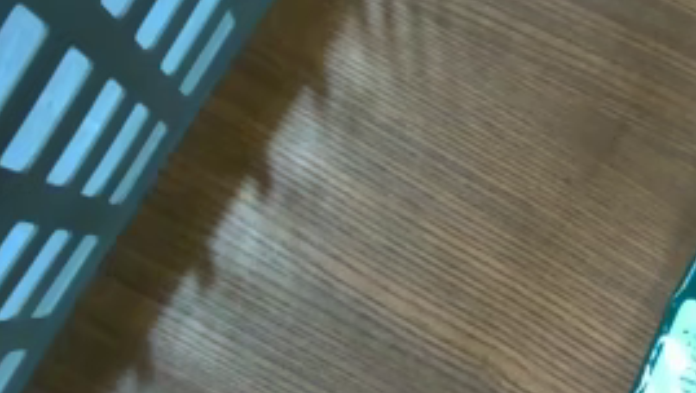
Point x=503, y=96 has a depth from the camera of 28.7 cm.
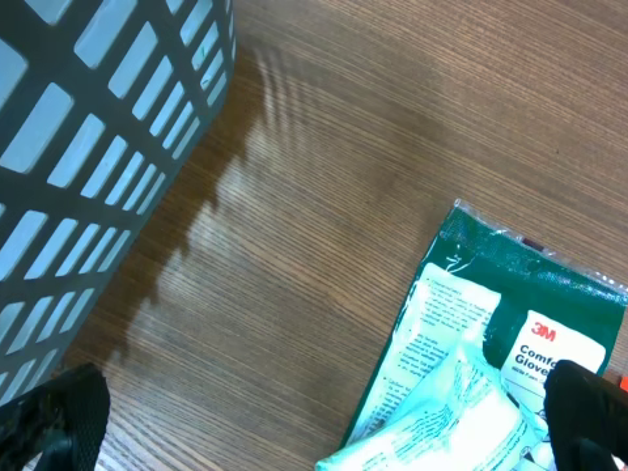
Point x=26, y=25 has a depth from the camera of 9.8 cm.
